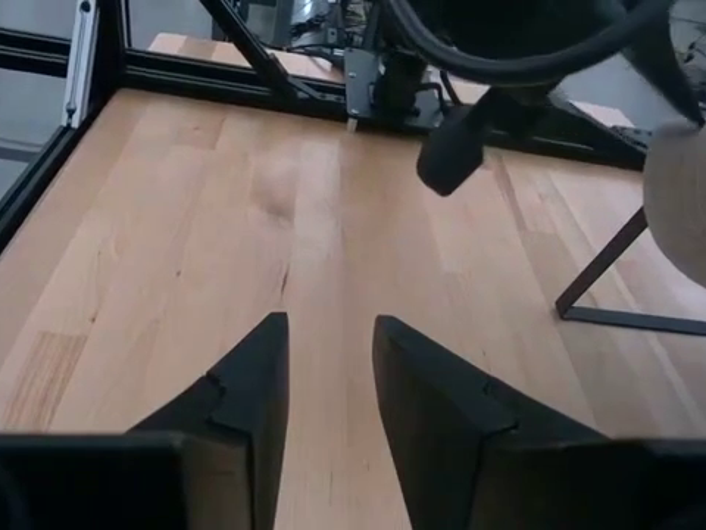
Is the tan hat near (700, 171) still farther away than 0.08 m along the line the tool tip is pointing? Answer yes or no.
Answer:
yes
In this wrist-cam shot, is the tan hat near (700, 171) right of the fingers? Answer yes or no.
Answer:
yes
